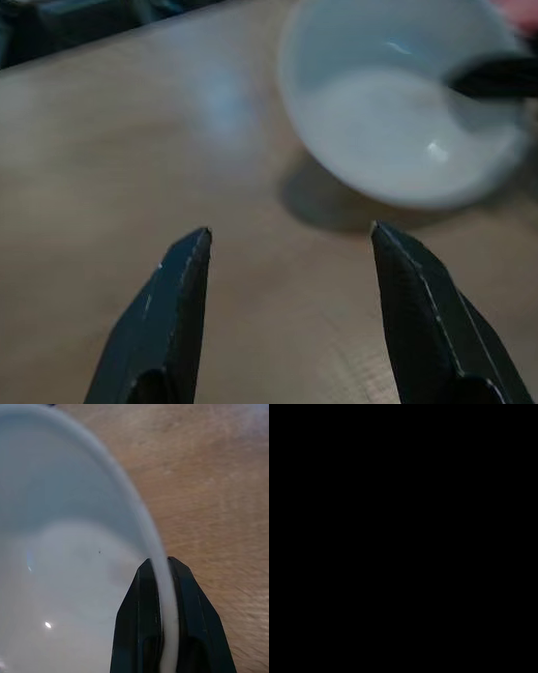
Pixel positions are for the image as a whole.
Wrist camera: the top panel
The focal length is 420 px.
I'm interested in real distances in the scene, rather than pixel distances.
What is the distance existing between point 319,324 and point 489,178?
121 mm

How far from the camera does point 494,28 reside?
24.0 cm

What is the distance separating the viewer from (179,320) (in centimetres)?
6.7

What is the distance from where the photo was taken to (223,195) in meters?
0.276

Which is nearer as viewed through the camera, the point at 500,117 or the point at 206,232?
the point at 206,232

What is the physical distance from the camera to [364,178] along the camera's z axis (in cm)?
23.8

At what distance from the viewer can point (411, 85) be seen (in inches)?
10.51

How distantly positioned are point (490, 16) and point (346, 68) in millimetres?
83

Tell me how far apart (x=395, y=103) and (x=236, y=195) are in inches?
4.55

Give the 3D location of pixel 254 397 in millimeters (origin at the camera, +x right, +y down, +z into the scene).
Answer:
(-6, 86, 189)

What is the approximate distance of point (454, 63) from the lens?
10.14 inches

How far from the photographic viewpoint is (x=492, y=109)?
0.803 ft

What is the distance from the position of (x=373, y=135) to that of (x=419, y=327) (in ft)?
0.632

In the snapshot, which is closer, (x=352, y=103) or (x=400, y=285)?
(x=400, y=285)

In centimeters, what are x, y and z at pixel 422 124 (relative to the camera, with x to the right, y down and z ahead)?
(9.3, -4.7, 25.7)

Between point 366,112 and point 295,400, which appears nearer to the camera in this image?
point 295,400

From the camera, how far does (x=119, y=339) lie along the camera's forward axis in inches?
2.68
